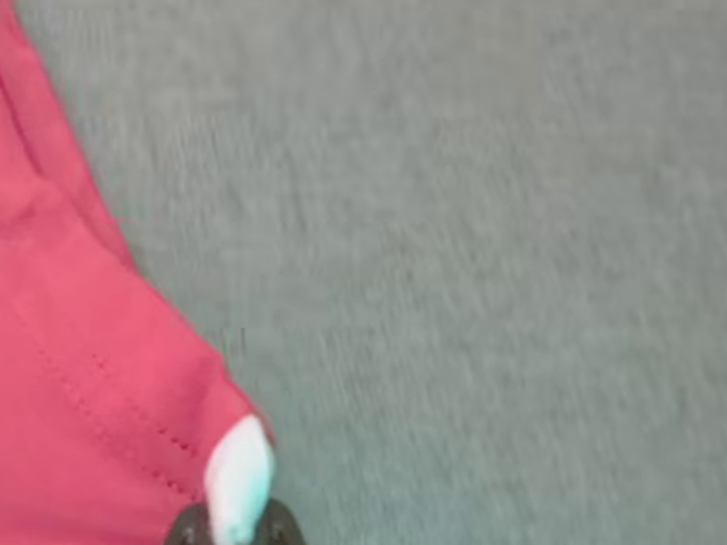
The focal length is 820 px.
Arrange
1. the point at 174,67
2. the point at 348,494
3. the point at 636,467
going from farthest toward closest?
1. the point at 174,67
2. the point at 636,467
3. the point at 348,494

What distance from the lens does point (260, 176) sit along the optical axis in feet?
0.591

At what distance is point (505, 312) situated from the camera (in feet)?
0.588

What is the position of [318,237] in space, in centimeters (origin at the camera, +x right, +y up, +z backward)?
(-1.0, 0.7, -17.6)

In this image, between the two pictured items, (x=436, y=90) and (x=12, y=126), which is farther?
(x=436, y=90)

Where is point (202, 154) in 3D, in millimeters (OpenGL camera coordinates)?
(-34, 25, -179)

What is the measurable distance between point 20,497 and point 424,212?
10.5 cm

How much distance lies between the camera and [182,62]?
19.1cm

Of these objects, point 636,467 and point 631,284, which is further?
point 631,284

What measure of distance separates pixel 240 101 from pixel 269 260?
0.041 meters

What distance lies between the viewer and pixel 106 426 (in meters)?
0.134

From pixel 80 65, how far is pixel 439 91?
8.2 centimetres

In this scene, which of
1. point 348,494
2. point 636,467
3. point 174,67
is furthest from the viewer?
point 174,67

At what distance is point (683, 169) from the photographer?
0.215 metres

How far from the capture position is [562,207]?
7.80 inches

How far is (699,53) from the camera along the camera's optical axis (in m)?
0.240

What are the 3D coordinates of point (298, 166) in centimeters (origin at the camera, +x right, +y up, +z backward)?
(-1.4, 2.2, -18.4)

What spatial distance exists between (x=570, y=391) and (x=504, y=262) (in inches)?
1.23

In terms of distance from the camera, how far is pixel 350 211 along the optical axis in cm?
18.2

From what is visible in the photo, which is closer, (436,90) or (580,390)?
(580,390)

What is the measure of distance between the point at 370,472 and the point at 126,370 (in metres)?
0.049

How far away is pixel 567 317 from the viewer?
0.183 metres

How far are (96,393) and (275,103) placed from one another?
0.083 meters
